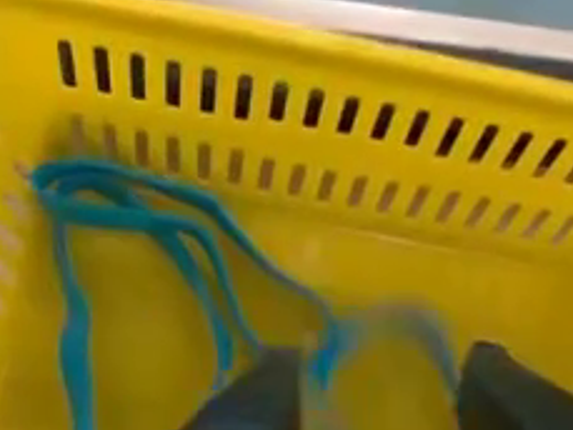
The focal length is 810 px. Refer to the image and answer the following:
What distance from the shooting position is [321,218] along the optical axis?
0.190m

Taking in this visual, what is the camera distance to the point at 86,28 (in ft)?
0.498

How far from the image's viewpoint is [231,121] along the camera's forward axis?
168 millimetres

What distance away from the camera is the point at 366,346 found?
18.2cm

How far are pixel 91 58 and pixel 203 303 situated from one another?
0.058 m

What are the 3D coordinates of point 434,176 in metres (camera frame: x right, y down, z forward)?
(0.032, -0.008, 0.174)

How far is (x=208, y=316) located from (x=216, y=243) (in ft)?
0.055

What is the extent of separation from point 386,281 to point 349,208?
19 millimetres

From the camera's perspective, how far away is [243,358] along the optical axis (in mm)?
180

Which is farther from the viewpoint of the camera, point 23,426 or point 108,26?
point 23,426

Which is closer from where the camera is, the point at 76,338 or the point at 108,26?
the point at 108,26

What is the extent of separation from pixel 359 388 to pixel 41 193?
3.19 inches

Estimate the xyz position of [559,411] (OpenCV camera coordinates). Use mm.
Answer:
(28, 20, 81)

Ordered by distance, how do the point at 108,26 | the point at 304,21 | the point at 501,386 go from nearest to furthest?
1. the point at 501,386
2. the point at 108,26
3. the point at 304,21

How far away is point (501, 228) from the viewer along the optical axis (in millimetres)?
186

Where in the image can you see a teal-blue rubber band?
[108,218]

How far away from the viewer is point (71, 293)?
0.589ft

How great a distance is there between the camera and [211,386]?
0.583ft
